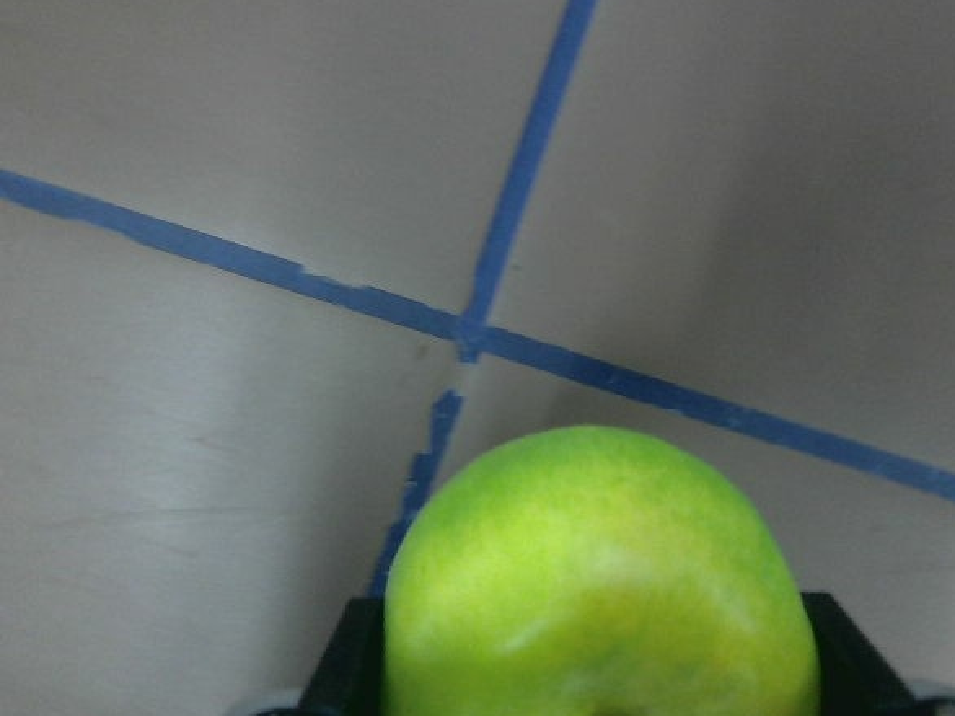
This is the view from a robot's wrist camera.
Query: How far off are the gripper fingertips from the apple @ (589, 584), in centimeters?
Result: 5.1 centimeters
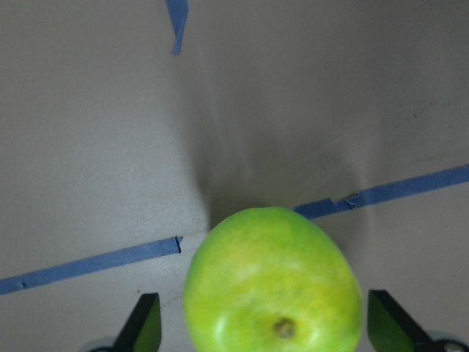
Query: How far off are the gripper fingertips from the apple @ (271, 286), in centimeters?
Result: 3.0 centimeters
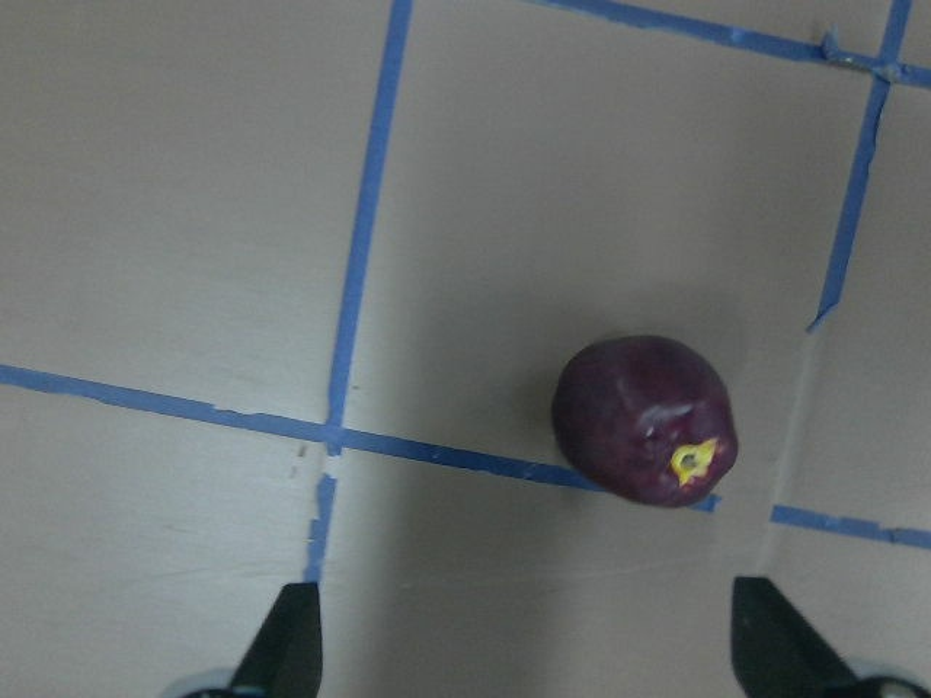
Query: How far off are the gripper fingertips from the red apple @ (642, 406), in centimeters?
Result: 14.2 centimeters
